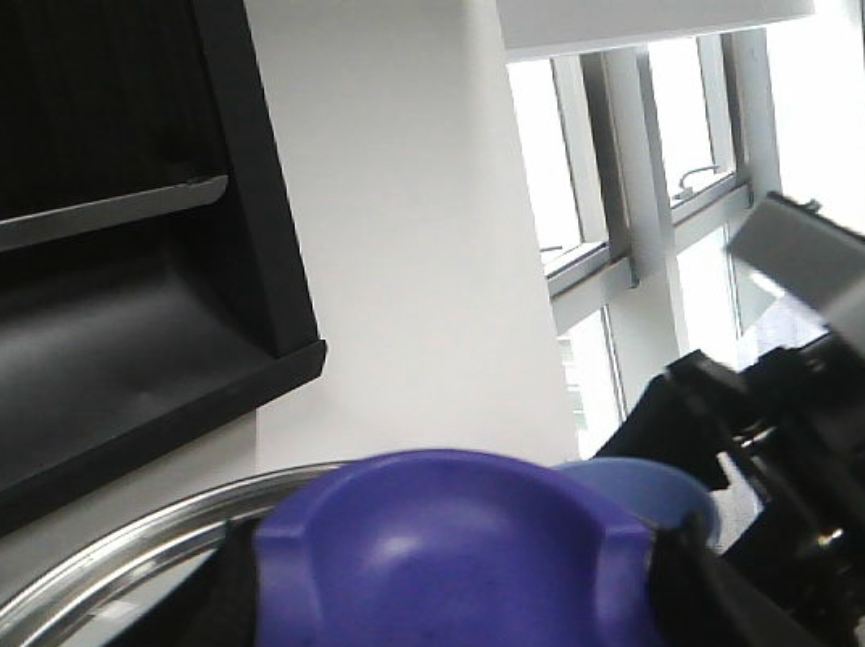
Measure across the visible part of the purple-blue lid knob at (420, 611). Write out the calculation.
Actual span ≈ 5.2 cm
Edges: (260, 611), (649, 611)
Apparent span = 649 − 260 = 389 px
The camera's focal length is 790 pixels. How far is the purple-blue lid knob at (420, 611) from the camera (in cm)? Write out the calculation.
Depth = focal length × actual span ÷ apparent span = 790 × 5.2 ÷ 389 = 10.6 cm
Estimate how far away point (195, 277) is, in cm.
45.4
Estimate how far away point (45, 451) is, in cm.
35.3
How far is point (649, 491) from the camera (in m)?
0.325
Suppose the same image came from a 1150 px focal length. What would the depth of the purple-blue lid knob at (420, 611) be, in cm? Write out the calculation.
Depth = focal length × actual span ÷ apparent span = 1150 × 5.2 ÷ 389 = 15.4 cm
